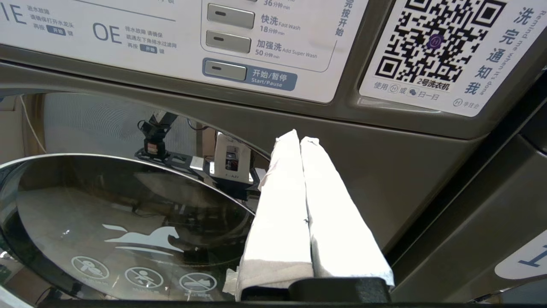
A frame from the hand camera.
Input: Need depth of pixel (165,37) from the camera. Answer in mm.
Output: 175 mm, roughly.
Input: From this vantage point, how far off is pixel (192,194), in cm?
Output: Looks like 30.4 cm.
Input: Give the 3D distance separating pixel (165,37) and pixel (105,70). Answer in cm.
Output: Best guess: 5.3 cm.
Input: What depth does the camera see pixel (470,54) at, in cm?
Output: 18.6 cm.
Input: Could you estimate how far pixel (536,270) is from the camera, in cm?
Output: That's 30.9 cm.
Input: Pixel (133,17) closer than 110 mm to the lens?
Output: no
